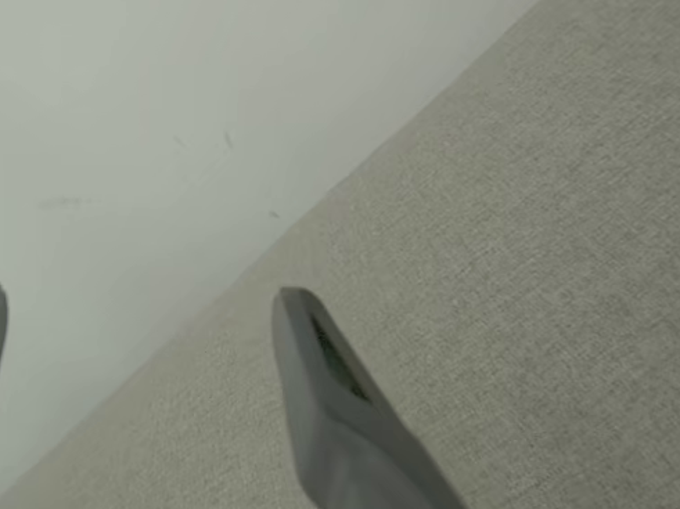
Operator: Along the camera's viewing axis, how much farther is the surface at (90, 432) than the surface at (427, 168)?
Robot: Close to 0.082 metres.
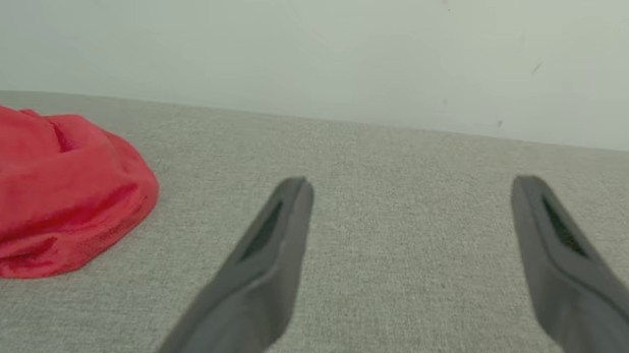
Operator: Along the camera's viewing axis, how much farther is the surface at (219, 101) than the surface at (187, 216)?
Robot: Close to 0.403 metres.
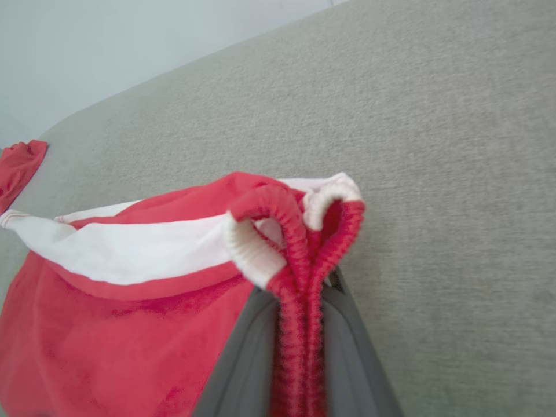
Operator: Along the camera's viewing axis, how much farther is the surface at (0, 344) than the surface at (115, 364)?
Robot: Close to 0.069 metres.
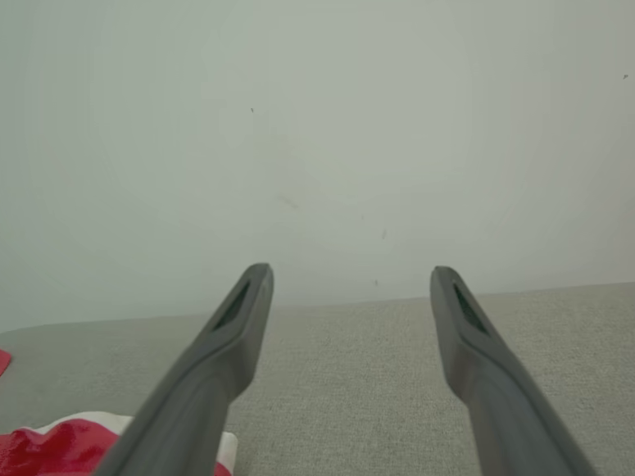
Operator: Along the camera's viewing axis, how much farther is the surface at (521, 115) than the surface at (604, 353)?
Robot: Close to 0.257 metres.
